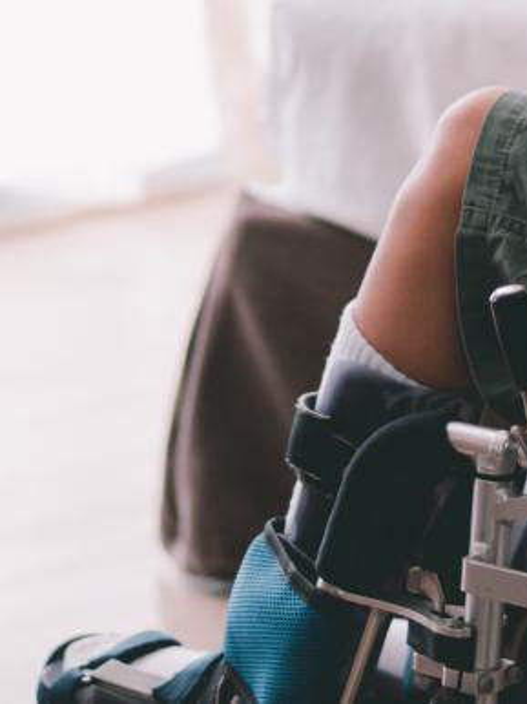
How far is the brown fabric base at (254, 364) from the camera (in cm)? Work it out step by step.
Edge pixels: (313, 216), (192, 572)
Physical size ≈ 33.7 cm
Size in the image = √((313 − 192)² + (572 − 216)²) = 376 px
Focal length ≈ 3810 px
Distance from the camera = focal length × physical size / size in the image = 3810 × 33.7 / 376 = 341.5 cm
